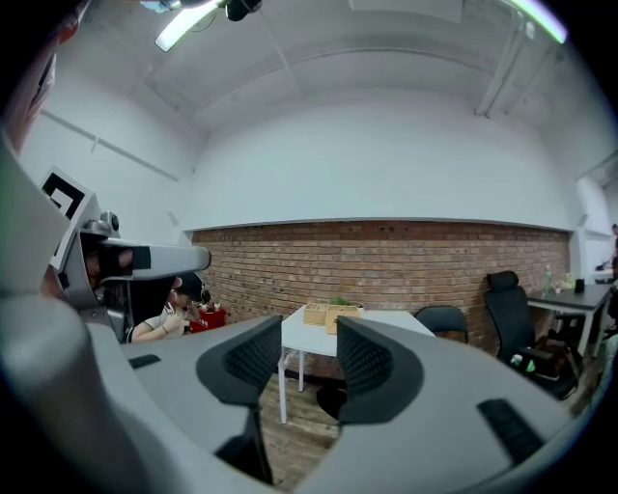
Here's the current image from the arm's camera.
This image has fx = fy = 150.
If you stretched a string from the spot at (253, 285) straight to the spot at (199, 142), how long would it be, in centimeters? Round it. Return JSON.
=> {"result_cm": 246}
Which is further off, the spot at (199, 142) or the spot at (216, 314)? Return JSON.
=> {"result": "spot at (199, 142)"}
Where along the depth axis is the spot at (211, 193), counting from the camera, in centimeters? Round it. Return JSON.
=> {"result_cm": 151}
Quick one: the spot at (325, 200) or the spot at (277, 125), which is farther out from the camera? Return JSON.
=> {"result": "spot at (277, 125)"}
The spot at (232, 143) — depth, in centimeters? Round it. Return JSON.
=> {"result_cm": 156}
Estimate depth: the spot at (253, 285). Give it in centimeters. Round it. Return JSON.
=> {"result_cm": 132}
